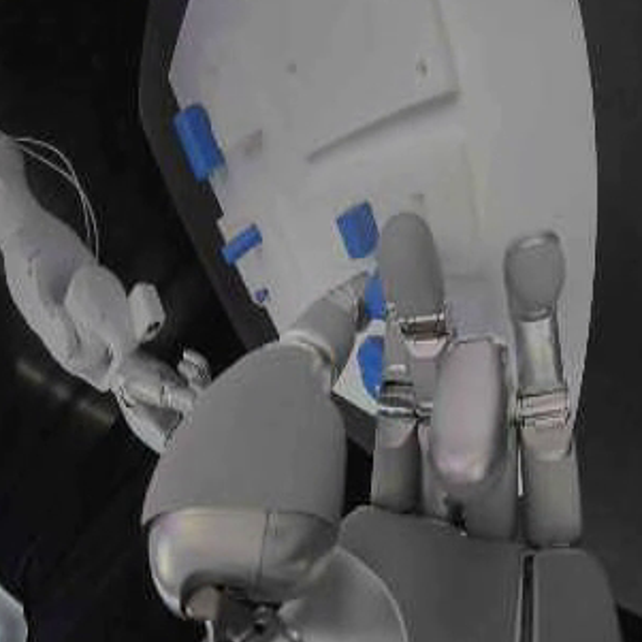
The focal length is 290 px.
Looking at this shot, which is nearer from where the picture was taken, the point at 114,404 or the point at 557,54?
the point at 557,54

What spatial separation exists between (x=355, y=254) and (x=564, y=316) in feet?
0.38

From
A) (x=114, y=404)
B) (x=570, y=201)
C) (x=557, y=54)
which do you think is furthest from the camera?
(x=114, y=404)

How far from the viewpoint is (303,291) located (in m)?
0.31

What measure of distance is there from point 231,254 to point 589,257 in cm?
27.9

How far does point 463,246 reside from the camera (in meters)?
0.13

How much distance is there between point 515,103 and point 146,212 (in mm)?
1219

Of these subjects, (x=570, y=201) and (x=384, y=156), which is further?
(x=384, y=156)

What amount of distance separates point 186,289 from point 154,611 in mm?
980

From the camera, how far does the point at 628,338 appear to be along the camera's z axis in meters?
0.09

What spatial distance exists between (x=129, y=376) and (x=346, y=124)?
321 millimetres

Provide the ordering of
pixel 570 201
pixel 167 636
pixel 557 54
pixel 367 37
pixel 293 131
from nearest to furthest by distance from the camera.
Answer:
1. pixel 557 54
2. pixel 570 201
3. pixel 367 37
4. pixel 293 131
5. pixel 167 636

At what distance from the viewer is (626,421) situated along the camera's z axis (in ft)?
0.34

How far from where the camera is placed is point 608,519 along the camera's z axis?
0.13 m

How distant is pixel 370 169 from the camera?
161 millimetres

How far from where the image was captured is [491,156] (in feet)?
0.35

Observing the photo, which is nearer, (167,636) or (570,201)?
(570,201)

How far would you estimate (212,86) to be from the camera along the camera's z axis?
0.24 m

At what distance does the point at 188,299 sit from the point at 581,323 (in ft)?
4.39

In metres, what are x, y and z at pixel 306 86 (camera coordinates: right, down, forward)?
(-0.012, -0.113, 0.159)

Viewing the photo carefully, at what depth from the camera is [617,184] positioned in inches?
2.81

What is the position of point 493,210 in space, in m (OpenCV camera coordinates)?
(0.079, -0.043, 0.119)

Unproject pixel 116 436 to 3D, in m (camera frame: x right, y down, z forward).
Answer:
(-0.995, 0.413, 1.196)
